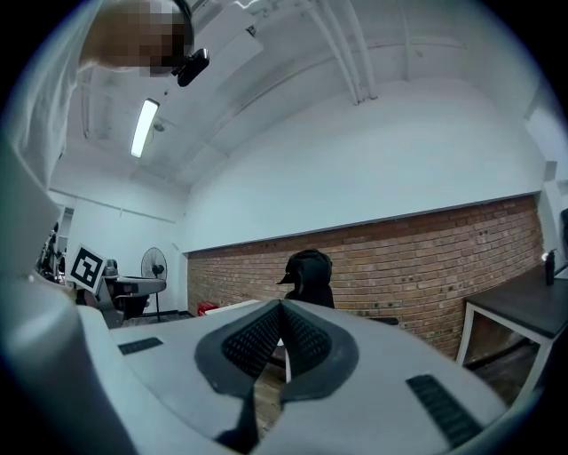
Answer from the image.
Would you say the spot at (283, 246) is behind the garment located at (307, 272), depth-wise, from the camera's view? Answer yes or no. yes
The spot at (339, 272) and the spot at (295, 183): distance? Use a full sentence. As the crow flies, the spot at (339, 272) to the spot at (295, 183) is 3.0 feet.
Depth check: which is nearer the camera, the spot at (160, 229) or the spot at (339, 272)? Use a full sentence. Between the spot at (160, 229) and the spot at (339, 272), the one closer to the camera is the spot at (339, 272).
